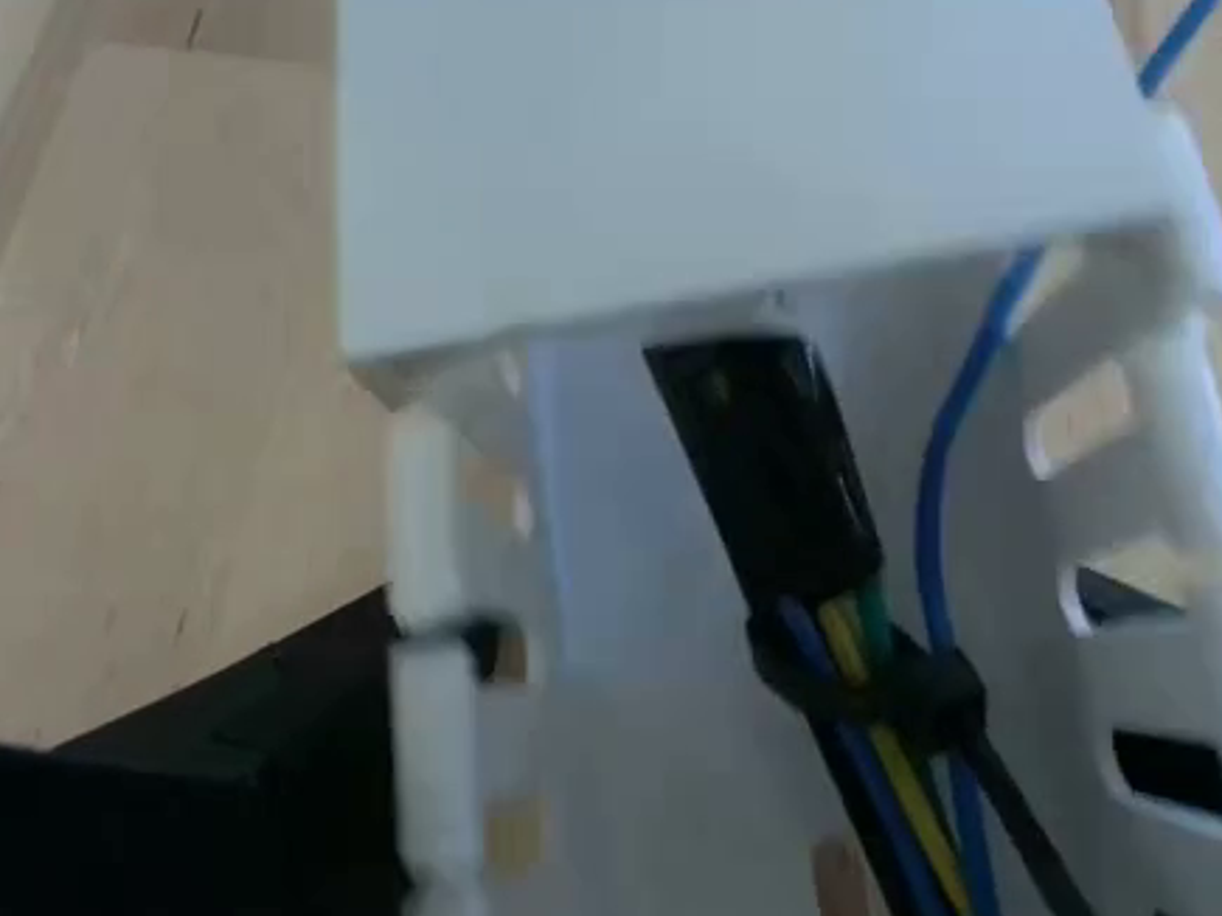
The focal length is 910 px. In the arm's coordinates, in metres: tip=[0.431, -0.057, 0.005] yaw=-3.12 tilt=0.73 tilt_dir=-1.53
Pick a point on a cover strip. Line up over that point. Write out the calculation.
Cover strip: at (720, 113)
Going straight down, the gripper lands at: (754, 593)
Error right in the image ~ -0.006 m
Error up in the image ~ 0.023 m
Image right, in the arm's axes = (cos(yaw), sin(yaw)) = (cos(-3.12), sin(-3.12)) = (-1.000, -0.022)
Image up, in the arm's axes = (-sin(yaw), cos(yaw)) = (0.022, -1.000)
Move = error right * image right + error up * image up = -0.006 * (-1.000, -0.022) + 0.023 * (0.022, -1.000) = (0.007, -0.023) m
Goal = tip + move = (0.431, -0.057) + (0.007, -0.023) = (0.438, -0.080) m
Distance to move = sqrt(0.007**2 + (-0.023)**2) = 0.024 m
Already lined up (within 0.02 m)? 0.024 >= 0.02, so no
